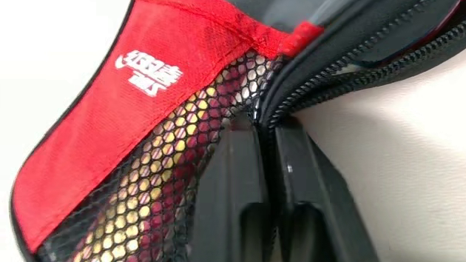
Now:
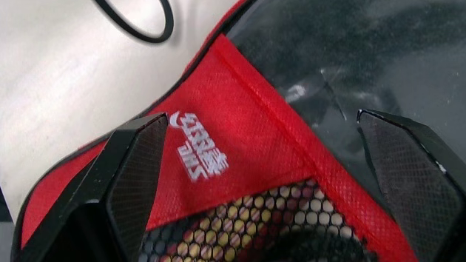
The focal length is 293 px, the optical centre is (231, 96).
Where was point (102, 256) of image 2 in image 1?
on the gripper
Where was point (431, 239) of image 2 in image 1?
on the gripper
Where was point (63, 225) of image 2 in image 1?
on the gripper
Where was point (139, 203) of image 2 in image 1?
on the gripper
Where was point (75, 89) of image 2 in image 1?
out of view
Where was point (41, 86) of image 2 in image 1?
out of view
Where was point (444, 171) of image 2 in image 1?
on the gripper
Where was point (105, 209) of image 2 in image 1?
on the gripper
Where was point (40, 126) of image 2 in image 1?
out of view
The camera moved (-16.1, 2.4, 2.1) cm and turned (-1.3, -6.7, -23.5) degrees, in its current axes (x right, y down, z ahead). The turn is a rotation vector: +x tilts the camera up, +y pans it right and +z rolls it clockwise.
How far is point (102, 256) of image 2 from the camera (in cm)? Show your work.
Match in image 1: it moves with the camera, so can't triangulate
Depth ≈ 6.2 cm
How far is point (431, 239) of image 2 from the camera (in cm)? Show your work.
Match in image 1: it moves with the camera, so can't triangulate
Depth ≈ 6.8 cm
